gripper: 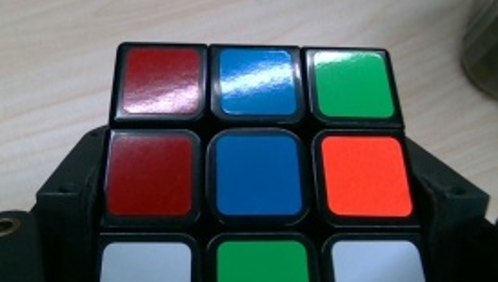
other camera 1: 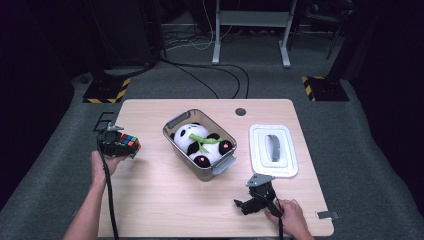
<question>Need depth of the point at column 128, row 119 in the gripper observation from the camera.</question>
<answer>~2.6 inches</answer>
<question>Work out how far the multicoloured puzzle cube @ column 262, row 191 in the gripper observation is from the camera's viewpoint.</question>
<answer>~2.5 inches</answer>
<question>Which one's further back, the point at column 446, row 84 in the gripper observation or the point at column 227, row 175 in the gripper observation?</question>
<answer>the point at column 446, row 84 in the gripper observation</answer>
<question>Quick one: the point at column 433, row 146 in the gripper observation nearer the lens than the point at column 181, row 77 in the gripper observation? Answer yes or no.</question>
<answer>no</answer>
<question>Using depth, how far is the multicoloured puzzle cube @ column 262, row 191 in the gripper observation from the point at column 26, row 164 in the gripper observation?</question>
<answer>~6.3 inches</answer>
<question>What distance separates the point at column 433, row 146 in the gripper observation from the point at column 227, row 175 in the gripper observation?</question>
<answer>~6.6 inches</answer>
